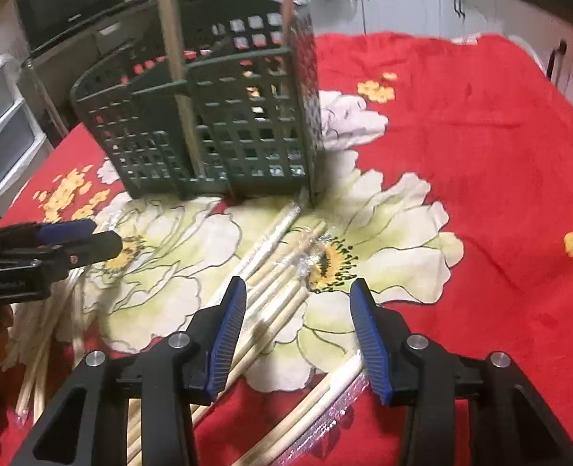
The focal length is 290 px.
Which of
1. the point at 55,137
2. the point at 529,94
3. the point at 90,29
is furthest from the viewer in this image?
the point at 55,137

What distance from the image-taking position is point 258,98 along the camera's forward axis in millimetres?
146

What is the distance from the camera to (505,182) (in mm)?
160

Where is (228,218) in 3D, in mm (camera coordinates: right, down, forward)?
(-40, -10, 198)

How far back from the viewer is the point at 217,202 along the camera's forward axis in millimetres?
213

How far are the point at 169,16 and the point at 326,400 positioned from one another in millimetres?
258

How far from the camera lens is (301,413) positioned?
0.113 meters

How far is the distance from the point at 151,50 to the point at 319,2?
145.5cm

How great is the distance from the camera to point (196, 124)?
17.4 cm

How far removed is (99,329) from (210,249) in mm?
99

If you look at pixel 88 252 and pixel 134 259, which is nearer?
pixel 88 252

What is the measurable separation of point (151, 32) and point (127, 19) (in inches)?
63.38

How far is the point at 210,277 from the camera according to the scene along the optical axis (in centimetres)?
17.0

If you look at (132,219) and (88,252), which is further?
(132,219)

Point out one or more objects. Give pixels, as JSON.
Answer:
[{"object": "microwave", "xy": [69, 3]}]

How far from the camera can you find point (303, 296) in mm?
155

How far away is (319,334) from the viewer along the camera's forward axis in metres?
0.139

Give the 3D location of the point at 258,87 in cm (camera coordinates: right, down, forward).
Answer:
(-1.5, -7.7, 14.1)
